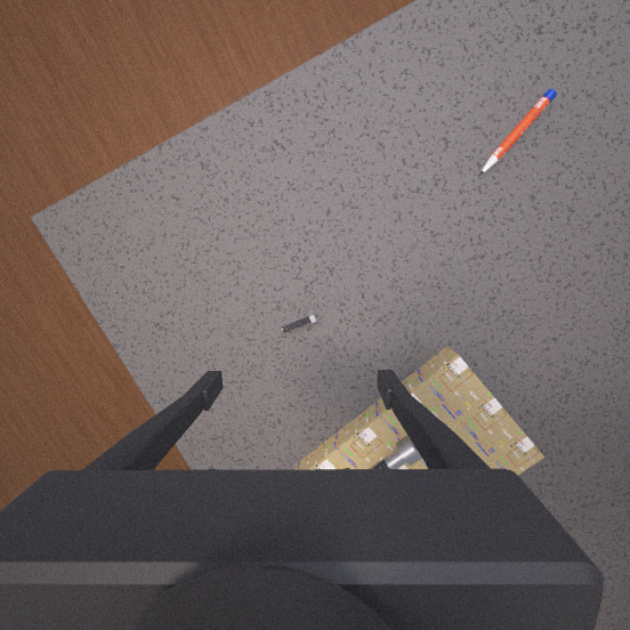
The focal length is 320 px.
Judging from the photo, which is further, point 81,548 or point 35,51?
point 35,51

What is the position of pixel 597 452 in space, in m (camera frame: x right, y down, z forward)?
(0.320, 0.157, 0.360)

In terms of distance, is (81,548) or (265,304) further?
(265,304)

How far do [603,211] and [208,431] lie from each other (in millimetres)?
466

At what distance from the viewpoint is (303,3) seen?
0.941 metres

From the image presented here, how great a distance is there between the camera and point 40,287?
1.132m

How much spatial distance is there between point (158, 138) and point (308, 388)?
41.97 inches

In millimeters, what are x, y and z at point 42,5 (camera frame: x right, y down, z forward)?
(-822, -932, 950)

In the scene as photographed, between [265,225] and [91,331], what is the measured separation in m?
1.166

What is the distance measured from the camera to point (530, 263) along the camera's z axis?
0.316 meters

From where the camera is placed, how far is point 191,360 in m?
0.343

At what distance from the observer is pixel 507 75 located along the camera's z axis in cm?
28.2

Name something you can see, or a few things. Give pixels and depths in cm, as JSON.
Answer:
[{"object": "bolt", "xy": [300, 322], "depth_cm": 32.2}, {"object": "pen", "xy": [521, 128], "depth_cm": 28.3}]

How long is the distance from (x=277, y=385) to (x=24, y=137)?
131.2cm

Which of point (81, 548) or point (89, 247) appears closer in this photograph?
point (81, 548)

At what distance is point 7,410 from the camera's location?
4.062 feet

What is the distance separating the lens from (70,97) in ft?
3.286

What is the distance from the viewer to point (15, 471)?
1.298 meters
